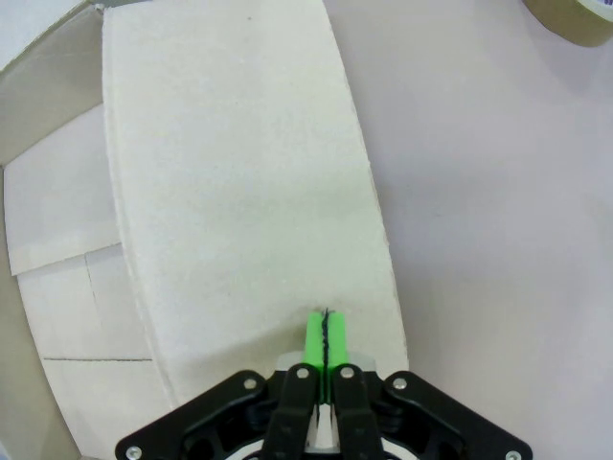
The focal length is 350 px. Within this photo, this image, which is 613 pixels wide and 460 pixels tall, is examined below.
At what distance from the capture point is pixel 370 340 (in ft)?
0.487

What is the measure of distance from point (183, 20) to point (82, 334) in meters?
0.272

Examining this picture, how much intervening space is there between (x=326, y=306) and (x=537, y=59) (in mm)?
236

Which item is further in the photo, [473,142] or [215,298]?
[473,142]

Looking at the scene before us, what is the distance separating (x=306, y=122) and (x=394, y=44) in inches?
4.81

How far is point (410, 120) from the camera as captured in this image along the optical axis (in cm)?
20.8

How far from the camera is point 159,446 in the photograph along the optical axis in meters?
0.070

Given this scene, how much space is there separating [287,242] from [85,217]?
210mm

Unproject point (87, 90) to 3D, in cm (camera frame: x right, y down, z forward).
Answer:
(-17.3, -11.8, 21.2)

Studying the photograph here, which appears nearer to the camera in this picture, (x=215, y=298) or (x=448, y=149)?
(x=215, y=298)

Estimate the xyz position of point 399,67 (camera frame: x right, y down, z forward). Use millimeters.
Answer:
(62, -116, 206)

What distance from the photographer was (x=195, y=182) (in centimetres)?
13.7

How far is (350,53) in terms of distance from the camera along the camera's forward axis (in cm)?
21.0

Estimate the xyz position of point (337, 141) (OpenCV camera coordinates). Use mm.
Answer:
(13, -43, 144)

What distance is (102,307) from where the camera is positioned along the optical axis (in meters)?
0.251

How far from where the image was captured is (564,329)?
198 mm

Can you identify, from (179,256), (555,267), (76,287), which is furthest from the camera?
(76,287)

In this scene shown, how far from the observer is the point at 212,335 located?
0.461 feet

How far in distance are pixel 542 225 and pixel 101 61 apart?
32.8 centimetres

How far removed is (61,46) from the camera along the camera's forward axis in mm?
150

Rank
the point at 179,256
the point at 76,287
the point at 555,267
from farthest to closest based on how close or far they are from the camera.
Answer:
the point at 76,287 > the point at 555,267 > the point at 179,256

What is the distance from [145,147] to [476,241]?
0.200 meters

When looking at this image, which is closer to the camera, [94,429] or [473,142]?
[473,142]
